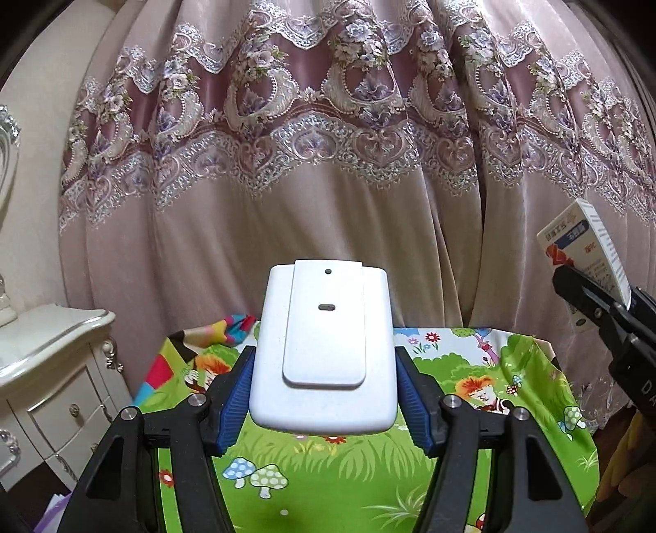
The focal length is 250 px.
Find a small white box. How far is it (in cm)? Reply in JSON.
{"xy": [324, 372], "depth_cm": 9.5}
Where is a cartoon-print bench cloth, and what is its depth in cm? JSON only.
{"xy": [281, 481], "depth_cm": 28.0}
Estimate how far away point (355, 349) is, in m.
0.101
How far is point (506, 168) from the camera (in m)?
0.439
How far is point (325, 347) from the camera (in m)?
0.102
